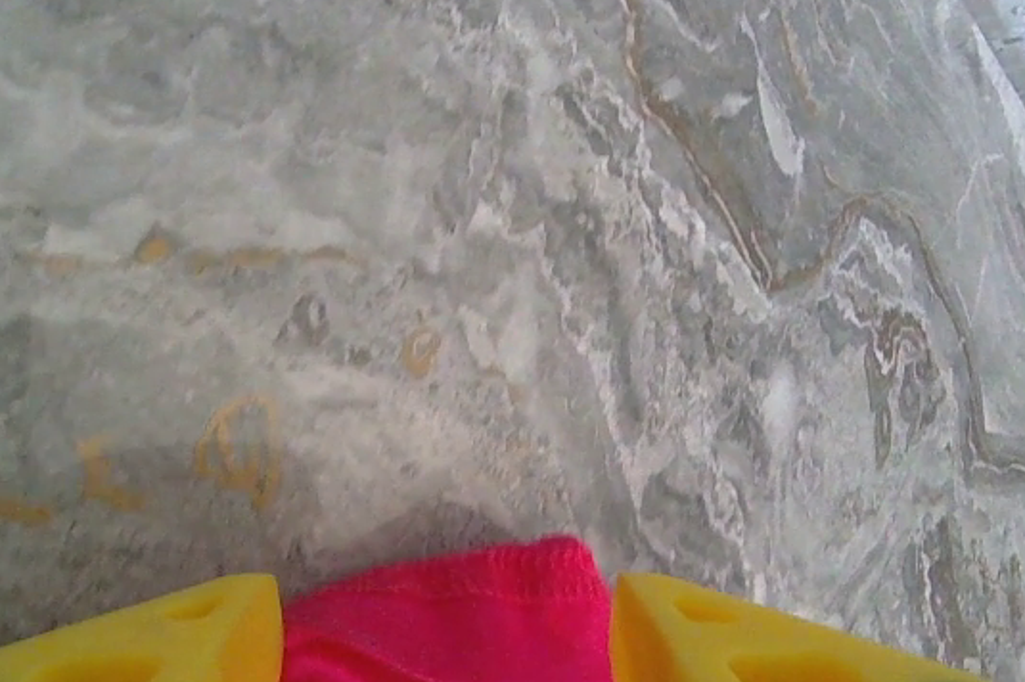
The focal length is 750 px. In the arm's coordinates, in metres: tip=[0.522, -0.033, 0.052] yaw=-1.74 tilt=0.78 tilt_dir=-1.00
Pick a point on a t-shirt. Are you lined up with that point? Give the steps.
T-shirt: at (455, 677)
Spot straight below the gripper: (330, 563)
Offset right in the image ≈ 0.016 m
Offset up in the image ≈ -0.018 m
Image right, in the arm's axes = (cos(yaw), sin(yaw)) = (cos(-1.74), sin(-1.74)) = (-0.168, -0.986)
Image up, in the arm's axes = (-sin(yaw), cos(yaw)) = (0.986, -0.168)
Move = offset right × image right + offset up × image up = 0.016 × (-0.168, -0.986) + (-0.018) × (0.986, -0.168) = (-0.020, -0.013) m
Target = tip + move = (0.522, -0.033) + (-0.020, -0.013) = (0.502, -0.046) m
Length of the move = √((-0.020)² + (-0.013)²) = 0.024 m
Lined up (within 0.02 m)? 0.024 ≥ 0.02, so no
